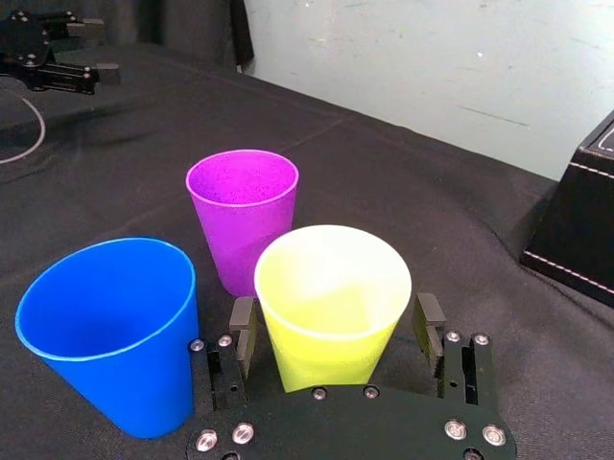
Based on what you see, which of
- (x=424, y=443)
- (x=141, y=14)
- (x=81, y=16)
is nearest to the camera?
(x=424, y=443)

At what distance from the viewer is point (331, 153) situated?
417 millimetres

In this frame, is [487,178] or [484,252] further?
[487,178]

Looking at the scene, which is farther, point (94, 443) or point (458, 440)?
point (94, 443)

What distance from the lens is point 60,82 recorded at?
0.34 metres

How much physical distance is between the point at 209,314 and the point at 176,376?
0.288ft

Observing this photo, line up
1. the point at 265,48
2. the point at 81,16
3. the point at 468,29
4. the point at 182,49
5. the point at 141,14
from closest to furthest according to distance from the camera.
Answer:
the point at 468,29, the point at 81,16, the point at 141,14, the point at 182,49, the point at 265,48

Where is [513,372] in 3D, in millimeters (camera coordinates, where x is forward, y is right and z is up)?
(212, 115, -77)

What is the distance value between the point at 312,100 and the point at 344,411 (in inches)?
19.42

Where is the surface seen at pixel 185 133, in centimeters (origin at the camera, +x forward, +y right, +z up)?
(45.0, -15.0, 12.3)

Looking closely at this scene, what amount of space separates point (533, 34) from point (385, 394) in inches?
24.99

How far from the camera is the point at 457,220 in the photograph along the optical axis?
0.33 meters

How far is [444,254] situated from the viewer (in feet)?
0.95

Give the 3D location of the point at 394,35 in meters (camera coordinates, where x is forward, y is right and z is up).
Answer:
(0.707, 0.158, 0.378)

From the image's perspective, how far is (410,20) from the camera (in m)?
0.67

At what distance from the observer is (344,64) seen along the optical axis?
816mm

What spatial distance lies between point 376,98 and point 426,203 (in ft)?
1.73

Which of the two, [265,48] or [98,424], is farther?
[265,48]

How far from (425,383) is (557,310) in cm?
11.4

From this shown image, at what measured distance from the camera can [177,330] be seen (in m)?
0.14

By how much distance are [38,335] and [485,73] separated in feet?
2.29

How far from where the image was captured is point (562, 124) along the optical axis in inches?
22.84

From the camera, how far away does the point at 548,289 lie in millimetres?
263
